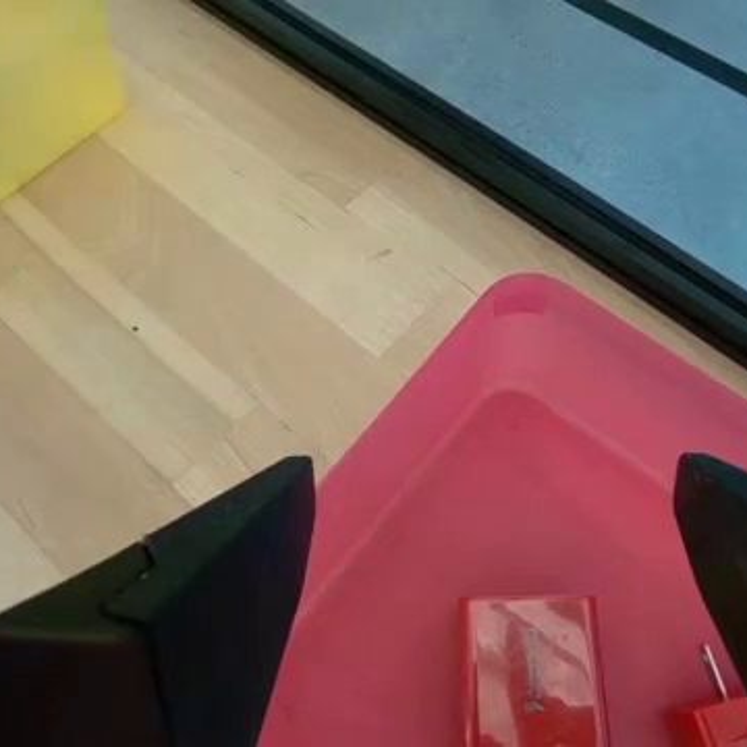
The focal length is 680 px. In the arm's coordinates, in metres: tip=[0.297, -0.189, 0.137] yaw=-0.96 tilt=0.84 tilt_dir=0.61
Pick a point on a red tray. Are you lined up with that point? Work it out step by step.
Red tray: at (496, 490)
Where the gripper would land if lowered vertically: (472, 604)
Offset right in the image ≈ 0.011 m
Offset up in the image ≈ 0.047 m
Image right, in the arm's axes = (cos(yaw), sin(yaw)) = (cos(-0.96), sin(-0.96)) = (0.574, -0.819)
Image up, in the arm's axes = (-sin(yaw), cos(yaw)) = (0.819, 0.574)
Move = offset right × image right + offset up × image up = 0.011 × (0.574, -0.819) + 0.047 × (0.819, 0.574) = (0.045, 0.018) m
Goal = tip + move = (0.297, -0.189) + (0.045, 0.018) = (0.342, -0.171) m
Distance to move = √(0.045² + 0.018²) = 0.048 m
Lined up (within 0.02 m)? 0.048 ≥ 0.02, so no
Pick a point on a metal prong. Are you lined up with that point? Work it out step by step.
Metal prong: at (708, 660)
Where the gripper would land if lowered vertically: (472, 604)
Offset right in the image ≈ 0.084 m
Offset up in the image ≈ -0.015 m
Image right, in the arm's axes = (cos(yaw), sin(yaw)) = (cos(-0.96), sin(-0.96)) = (0.574, -0.819)
Image up, in the arm's axes = (-sin(yaw), cos(yaw)) = (0.819, 0.574)
Move = offset right × image right + offset up × image up = 0.084 × (0.574, -0.819) + (-0.015) × (0.819, 0.574) = (0.036, -0.077) m
Goal = tip + move = (0.297, -0.189) + (0.036, -0.077) = (0.333, -0.266) m
Distance to move = √(0.036² + (-0.077)²) = 0.085 m
Lined up (within 0.02 m)? 0.085 ≥ 0.02, so no
